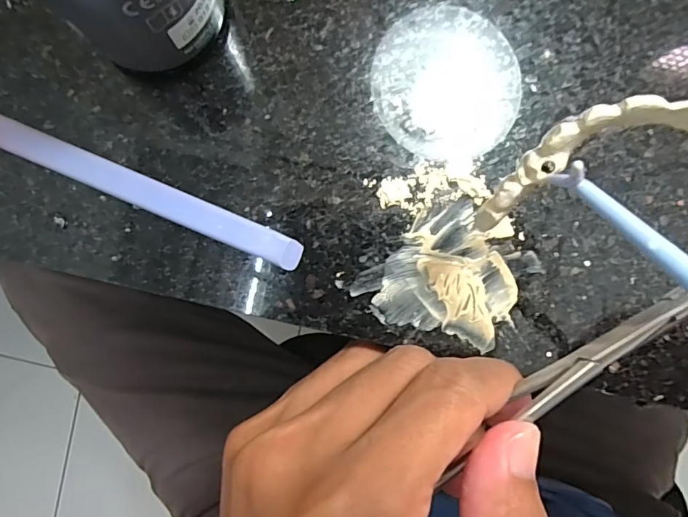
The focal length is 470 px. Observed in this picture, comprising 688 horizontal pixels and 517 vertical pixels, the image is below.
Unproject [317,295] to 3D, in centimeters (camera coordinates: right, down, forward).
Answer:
(-0.9, 1.2, 14.7)

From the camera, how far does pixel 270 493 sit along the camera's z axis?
4.17 inches

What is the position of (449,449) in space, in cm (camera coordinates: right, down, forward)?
(2.4, 4.4, 11.0)

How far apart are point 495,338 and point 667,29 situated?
0.339 ft

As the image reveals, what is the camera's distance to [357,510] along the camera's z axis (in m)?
0.096

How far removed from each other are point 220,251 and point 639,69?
13.6 cm

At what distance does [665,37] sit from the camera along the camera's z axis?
0.153 meters

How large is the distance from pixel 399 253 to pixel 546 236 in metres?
0.045

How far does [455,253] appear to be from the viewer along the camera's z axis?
150mm

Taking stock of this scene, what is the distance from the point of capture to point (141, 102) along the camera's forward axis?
14.5 cm

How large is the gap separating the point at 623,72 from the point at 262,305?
12.8cm

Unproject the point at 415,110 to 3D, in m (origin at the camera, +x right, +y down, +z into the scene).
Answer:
(0.021, -0.045, 0.150)

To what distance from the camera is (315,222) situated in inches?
5.82

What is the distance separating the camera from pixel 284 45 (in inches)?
5.82

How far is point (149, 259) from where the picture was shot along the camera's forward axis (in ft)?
0.470

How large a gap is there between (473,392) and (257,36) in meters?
0.121

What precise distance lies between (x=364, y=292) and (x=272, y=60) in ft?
0.254

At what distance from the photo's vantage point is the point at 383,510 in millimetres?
98
